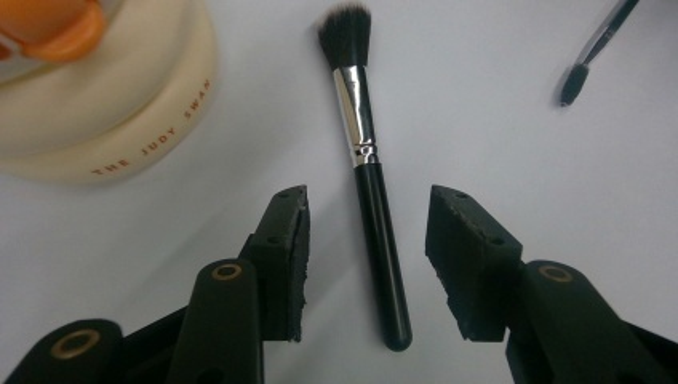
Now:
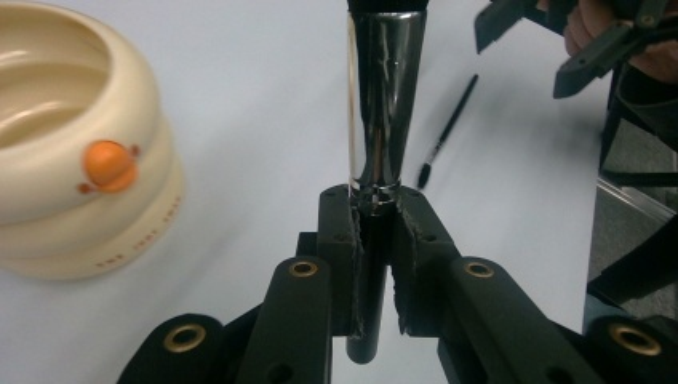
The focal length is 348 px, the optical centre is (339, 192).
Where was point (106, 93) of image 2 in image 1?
out of view
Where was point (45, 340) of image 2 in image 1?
[48, 254]
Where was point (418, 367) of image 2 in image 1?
hidden
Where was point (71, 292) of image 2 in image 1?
[76, 197]
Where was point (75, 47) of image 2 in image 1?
out of view
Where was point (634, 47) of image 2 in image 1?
moved
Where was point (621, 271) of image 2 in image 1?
out of view
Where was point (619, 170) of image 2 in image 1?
out of view
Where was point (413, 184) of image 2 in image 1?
[552, 96]
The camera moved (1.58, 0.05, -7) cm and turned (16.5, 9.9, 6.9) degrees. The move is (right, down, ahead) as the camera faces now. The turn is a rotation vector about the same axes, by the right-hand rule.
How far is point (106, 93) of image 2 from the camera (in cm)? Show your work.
In image 1: out of view, so can't triangulate
Estimated depth ~ 13.0 cm
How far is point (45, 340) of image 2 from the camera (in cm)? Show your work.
In image 1: (48, 254)
Lens distortion: small
Without the rotation = (48, 254) rotated by (-16.5, -9.9, -6.9) degrees = (-105, 446)
Parallax in x = -105 - 45 = -150 px
Pixels from centre = -105 - 339 = -444 px
Depth = (focal length * move right - pixels from centre * move ahead) / parallax = (348 * 1.58 - (-444) * (-7)) / (-150) = (549.84 - 3108) / (-150) = -2558.16 / (-150) = 17.1 cm
